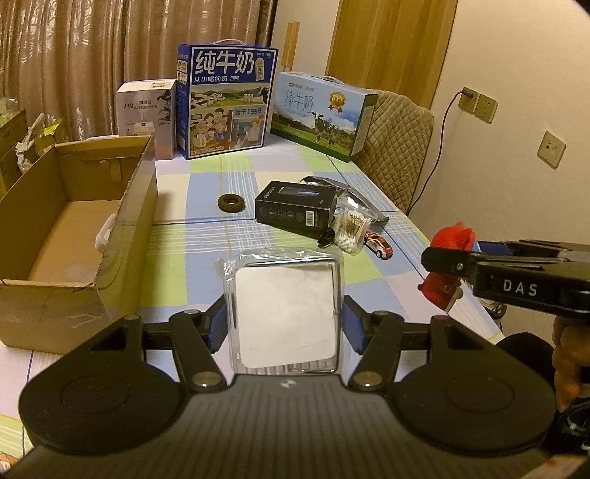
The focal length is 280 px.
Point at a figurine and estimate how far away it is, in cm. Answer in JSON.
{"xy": [440, 290], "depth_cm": 19.0}
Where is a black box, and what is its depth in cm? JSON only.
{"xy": [297, 210], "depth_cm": 44.2}
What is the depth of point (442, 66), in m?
0.843
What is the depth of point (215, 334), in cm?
10.6
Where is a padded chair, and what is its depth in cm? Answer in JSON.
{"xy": [396, 147], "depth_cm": 97.0}
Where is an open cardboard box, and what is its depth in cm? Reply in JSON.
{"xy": [74, 221], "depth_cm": 39.2}
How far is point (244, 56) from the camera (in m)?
0.535
